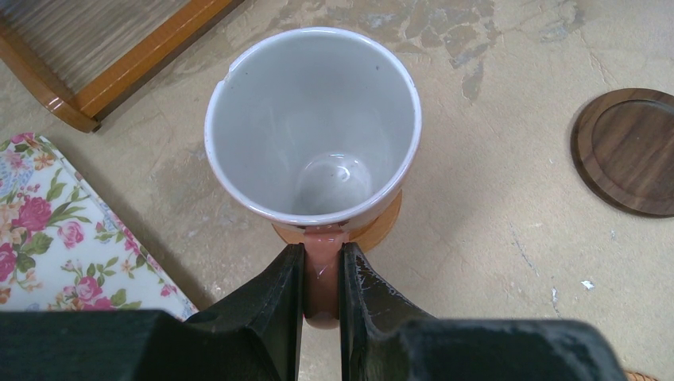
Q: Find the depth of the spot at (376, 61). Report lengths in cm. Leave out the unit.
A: 13.6
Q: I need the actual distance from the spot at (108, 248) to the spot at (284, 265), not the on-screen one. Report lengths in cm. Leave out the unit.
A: 18.1
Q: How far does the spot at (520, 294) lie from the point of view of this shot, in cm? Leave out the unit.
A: 20.8
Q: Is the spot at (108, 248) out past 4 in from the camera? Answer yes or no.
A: yes
